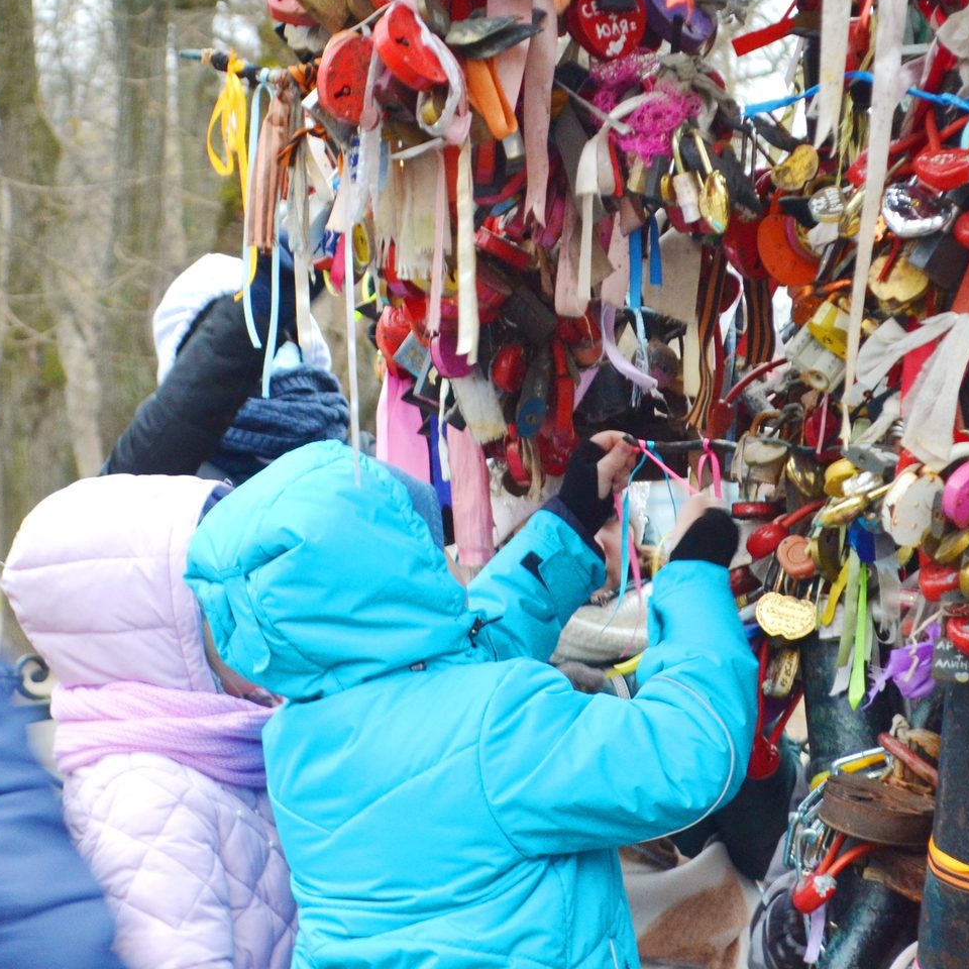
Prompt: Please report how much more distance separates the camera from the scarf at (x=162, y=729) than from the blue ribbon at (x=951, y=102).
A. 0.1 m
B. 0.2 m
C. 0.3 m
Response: C.

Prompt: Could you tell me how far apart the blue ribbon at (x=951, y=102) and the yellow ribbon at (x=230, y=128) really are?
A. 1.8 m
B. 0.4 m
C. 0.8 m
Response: C.

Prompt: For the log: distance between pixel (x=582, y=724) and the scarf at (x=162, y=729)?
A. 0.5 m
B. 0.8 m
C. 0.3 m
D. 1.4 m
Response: A.

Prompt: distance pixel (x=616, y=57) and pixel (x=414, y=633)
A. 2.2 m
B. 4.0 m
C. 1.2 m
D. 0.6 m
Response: D.

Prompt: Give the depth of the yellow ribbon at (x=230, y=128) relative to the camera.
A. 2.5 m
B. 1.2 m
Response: A.

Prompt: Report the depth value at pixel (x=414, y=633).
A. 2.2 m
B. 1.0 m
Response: A.

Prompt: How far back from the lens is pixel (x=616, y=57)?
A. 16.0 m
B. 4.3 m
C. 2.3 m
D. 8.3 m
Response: C.

